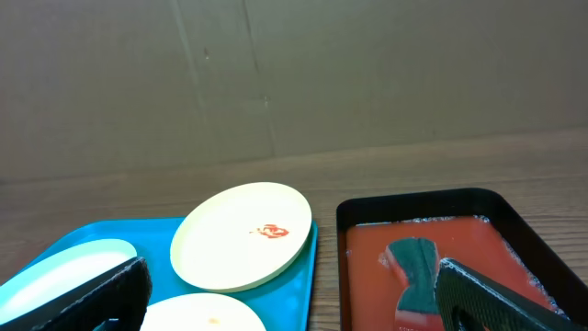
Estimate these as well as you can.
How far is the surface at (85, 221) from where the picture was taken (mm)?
Approx. 549 mm

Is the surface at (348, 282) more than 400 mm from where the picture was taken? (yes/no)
No

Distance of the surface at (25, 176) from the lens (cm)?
Approx. 81.5 cm

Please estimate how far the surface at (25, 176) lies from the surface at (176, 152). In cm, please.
Approx. 48.2 cm

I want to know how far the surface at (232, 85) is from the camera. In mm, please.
Approx. 612 mm

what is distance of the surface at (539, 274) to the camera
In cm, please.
Approx. 27.0 cm

